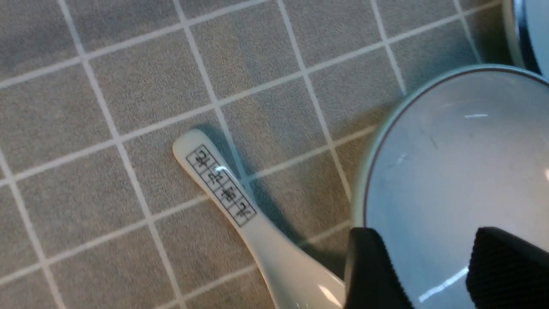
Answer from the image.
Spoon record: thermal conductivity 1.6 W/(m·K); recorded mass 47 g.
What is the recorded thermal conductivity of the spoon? The recorded thermal conductivity of the spoon is 1.6 W/(m·K).
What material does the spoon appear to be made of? The spoon appears to be made of glazed ceramic.
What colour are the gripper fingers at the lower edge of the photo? Black
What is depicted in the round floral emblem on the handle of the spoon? The marking on the spoon's handle is not a round floral emblem but a narrow rectangular panel of dark characters.
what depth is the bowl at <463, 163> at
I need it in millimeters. About 206 mm.
